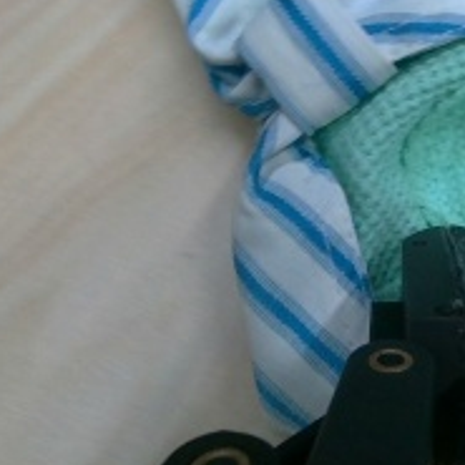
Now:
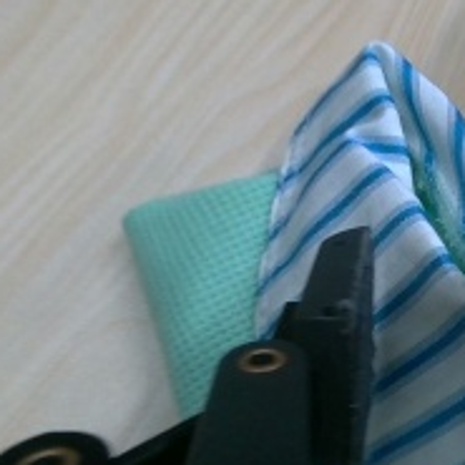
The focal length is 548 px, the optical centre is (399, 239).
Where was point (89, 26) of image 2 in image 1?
out of view
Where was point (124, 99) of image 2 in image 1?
out of view
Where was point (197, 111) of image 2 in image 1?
out of view
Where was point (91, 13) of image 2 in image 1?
out of view
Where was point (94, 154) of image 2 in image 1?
out of view
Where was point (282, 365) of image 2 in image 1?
on the gripper
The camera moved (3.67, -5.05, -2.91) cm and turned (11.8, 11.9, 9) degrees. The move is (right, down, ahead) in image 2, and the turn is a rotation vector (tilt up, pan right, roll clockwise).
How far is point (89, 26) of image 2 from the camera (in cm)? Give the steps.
In image 1: out of view, so can't triangulate
Depth by eye ≈ 22.0 cm
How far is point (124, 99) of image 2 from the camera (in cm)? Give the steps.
In image 1: out of view, so can't triangulate
Depth by eye ≈ 20.6 cm
